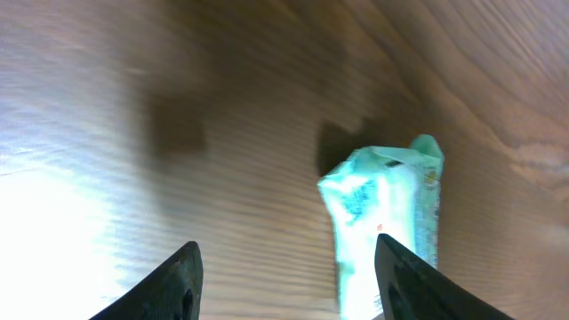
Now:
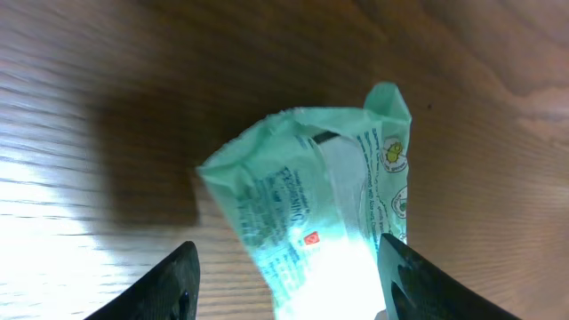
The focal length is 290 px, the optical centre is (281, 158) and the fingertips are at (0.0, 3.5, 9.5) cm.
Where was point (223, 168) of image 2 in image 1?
[337, 177]
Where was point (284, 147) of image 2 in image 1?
[370, 168]
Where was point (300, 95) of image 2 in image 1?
[369, 137]
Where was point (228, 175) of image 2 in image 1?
[339, 182]
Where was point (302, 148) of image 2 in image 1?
[381, 169]
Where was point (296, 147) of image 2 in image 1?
[377, 168]
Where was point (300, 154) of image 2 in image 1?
[380, 172]
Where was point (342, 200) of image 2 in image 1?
[401, 203]
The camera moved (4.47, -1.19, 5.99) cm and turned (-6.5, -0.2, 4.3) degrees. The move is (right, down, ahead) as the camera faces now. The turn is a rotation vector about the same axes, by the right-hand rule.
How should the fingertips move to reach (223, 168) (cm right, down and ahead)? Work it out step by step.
Match in image 1: (337, 177)
Lens distortion: small
Corrected for the turn = (337, 177) rotated by (6.5, 0.2, -4.3) degrees = (338, 140)
Shift in x = 338 - 223 = 115 px
Pixels from centre = 338 - 281 = 57 px
Depth = (focal length × move right - pixels from centre × move ahead) / shift = (290 × 4.47 - 57 × 5.99) / 115 = (1296.3 - 341.43) / 115 = 954.87 / 115 = 8.3 cm
Right of the camera = (x - centre x) × depth / focal length = (223 - 281) × 8.3 / 290 = -1.7 cm
Down from the camera = (y - centre y) × depth / focal length = (168 - 158) × 8.3 / 290 = 0.3 cm
From the fingertips = (right, down, depth) - fingertips = (-1.7, 0.3, 8.3) - (0.0, 3.5, 9.5) = (-1.7, -3.2, -1.2) cm
Between the fingers? no
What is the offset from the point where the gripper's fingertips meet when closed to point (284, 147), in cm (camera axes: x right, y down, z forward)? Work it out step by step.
Match in image 1: (370, 168)
Lens distortion: small
Corrected for the turn = (370, 168) rotated by (6.5, 0.2, -4.3) degrees = (371, 128)
Shift in x = 371 - 284 = 87 px
Pixels from centre = 371 - 281 = 90 px
Depth = (focal length × move right - pixels from centre × move ahead) / shift = (290 × 4.47 - 90 × 5.99) / 87 = (1296.3 - 539.1) / 87 = 757.2 / 87 = 8.7 cm
Right of the camera = (x - centre x) × depth / focal length = (284 - 281) × 8.7 / 290 = 0.1 cm
Down from the camera = (y - centre y) × depth / focal length = (147 - 158) × 8.7 / 290 = -0.3 cm
From the fingertips = (right, down, depth) - fingertips = (0.1, -0.3, 8.7) - (0.0, 3.5, 9.5) = (0.1, -3.8, -0.8) cm
Between the fingers? no
